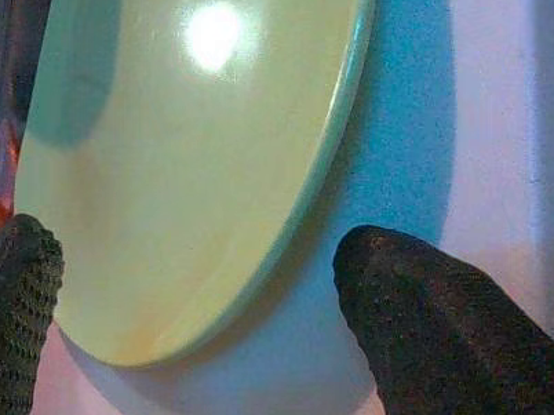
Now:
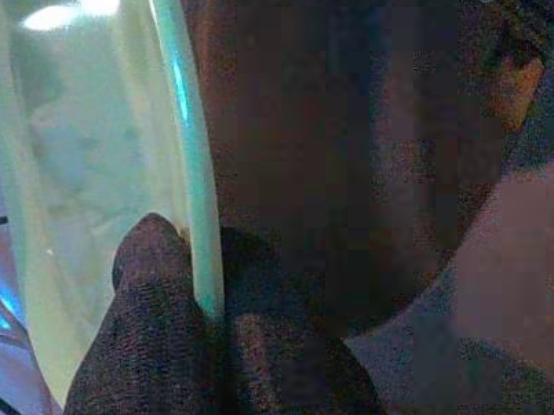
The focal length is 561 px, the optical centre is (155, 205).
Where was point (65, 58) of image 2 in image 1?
out of view
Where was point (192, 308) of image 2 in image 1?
on the gripper
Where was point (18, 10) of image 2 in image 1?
out of view
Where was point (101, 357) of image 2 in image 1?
on the gripper
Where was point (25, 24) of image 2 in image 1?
out of view
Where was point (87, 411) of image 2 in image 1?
on the gripper
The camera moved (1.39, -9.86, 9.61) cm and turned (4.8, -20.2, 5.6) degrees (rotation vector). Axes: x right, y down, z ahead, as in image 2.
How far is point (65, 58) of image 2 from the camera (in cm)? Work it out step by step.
Match in image 1: out of view, so can't triangulate
Estimated depth: about 17.7 cm
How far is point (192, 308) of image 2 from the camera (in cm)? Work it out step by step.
Match in image 1: it moves with the camera, so can't triangulate
Estimated depth: about 7.2 cm
